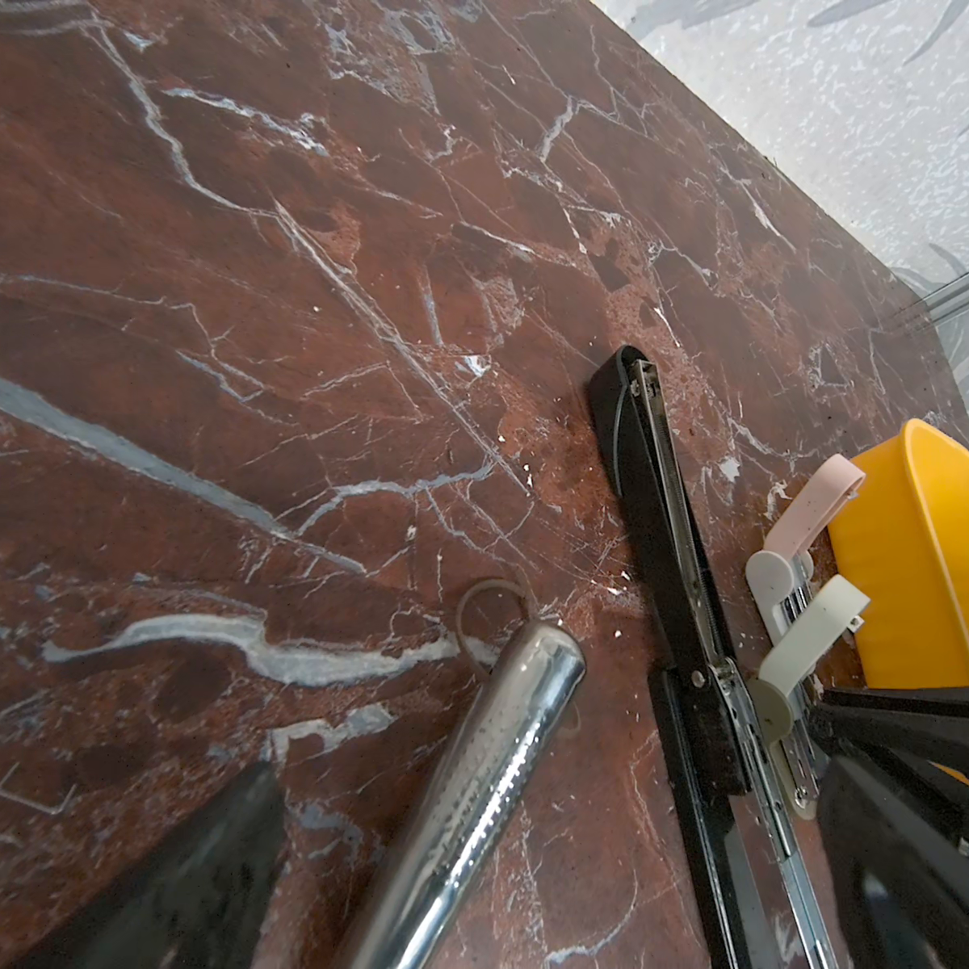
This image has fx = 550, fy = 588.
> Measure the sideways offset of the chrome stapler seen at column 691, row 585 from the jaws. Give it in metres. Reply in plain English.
With respect to the gripper tips, the lateral displacement of the chrome stapler seen at column 691, row 585 is 0.063 metres to the right.
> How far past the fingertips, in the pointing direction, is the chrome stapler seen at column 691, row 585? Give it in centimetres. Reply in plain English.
Ignoring sideways offset, the chrome stapler seen at column 691, row 585 is ahead of the fingertips along the gripper's pointing direction by 12.8 centimetres.
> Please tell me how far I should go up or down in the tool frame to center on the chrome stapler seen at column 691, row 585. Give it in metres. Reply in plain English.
The gripper's vertical error to the chrome stapler seen at column 691, row 585, expressed in its own frame, is 0.054 metres down.
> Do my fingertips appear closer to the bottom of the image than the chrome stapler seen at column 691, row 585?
Yes.
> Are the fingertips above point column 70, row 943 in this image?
Yes.
